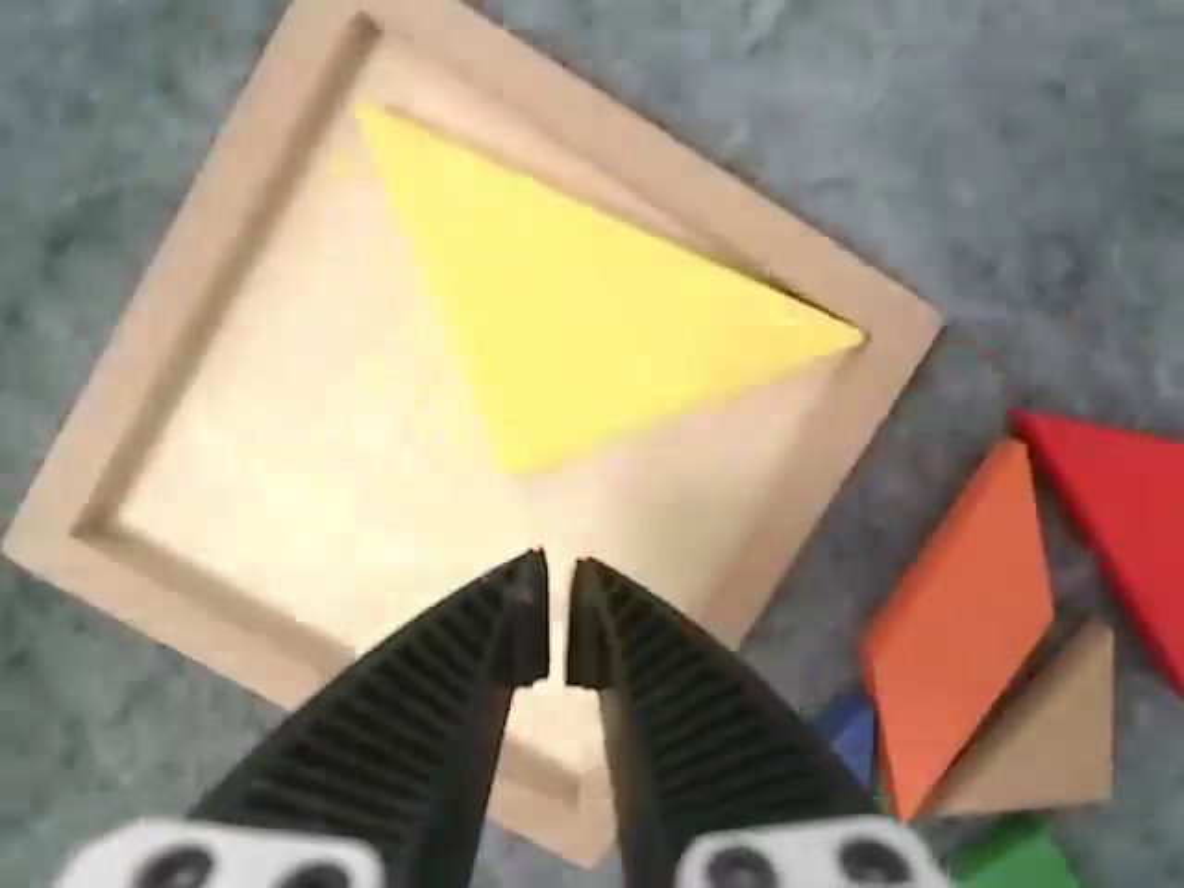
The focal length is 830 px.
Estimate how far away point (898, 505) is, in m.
0.164
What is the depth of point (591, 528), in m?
0.157
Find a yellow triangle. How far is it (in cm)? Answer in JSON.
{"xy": [578, 306], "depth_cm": 15.2}
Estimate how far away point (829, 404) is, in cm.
15.2
